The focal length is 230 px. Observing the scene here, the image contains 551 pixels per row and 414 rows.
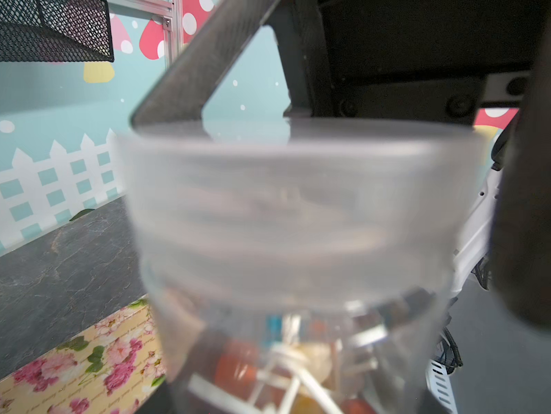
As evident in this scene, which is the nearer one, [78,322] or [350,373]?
[350,373]

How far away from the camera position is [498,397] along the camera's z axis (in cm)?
39.0

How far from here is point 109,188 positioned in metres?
0.673

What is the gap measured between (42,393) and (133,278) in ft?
0.583

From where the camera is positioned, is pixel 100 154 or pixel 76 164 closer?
pixel 76 164

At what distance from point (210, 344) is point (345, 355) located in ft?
0.131

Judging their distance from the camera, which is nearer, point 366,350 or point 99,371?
point 366,350

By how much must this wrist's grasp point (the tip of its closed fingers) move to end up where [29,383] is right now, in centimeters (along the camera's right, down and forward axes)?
(-31.8, 16.2, 22.6)

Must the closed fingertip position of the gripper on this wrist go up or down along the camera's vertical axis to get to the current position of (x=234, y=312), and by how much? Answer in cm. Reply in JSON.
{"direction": "up", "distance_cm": 1.8}

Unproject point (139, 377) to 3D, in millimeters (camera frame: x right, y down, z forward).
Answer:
(-187, 222, 341)

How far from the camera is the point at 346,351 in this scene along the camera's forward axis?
7.2 cm

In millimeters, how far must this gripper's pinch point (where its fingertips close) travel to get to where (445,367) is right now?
503

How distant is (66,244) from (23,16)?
0.376m

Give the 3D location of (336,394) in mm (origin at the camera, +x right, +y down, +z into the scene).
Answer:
(20, 57, 75)

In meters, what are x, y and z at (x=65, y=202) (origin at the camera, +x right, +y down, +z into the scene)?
(-0.494, -0.011, 0.580)

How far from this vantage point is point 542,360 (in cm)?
45.5

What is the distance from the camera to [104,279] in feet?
1.501

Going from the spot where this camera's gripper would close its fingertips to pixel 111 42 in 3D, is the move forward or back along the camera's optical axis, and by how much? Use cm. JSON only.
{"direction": "forward", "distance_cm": 29.5}

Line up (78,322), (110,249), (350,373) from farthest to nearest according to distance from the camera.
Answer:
(110,249) → (78,322) → (350,373)

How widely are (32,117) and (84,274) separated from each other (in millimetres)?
303

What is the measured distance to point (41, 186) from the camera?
525 millimetres

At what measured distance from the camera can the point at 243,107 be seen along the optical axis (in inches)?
28.25

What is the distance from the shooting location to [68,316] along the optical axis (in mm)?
398

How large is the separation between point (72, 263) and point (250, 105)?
1.823ft

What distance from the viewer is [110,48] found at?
15.61 inches

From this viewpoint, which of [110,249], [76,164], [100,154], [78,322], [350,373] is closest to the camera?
[350,373]

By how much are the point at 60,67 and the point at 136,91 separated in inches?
6.99
